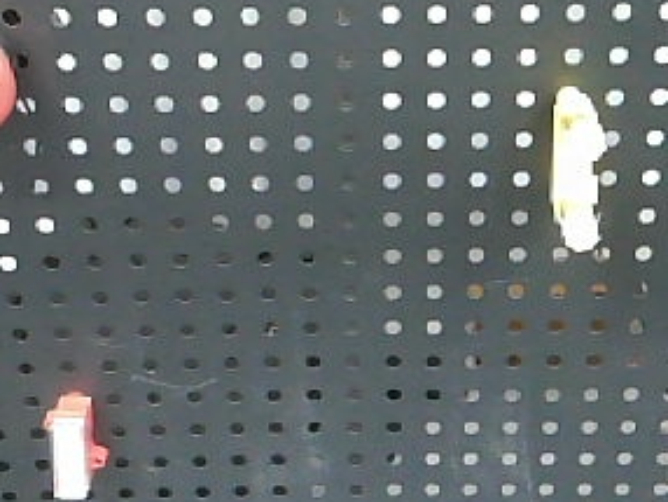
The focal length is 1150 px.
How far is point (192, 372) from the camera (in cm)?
45.2
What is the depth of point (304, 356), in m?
0.451
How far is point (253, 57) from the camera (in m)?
0.394
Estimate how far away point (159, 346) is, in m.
0.447
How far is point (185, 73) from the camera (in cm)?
39.5
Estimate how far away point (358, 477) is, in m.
0.477
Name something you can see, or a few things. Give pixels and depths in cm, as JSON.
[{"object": "black perforated pegboard", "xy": [197, 190], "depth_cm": 41.6}]
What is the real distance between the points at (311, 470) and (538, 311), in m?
0.118
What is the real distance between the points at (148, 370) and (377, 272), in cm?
9.9
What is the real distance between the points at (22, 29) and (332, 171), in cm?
11.7
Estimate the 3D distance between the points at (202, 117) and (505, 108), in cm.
10.7
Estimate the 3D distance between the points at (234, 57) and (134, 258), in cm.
8.9
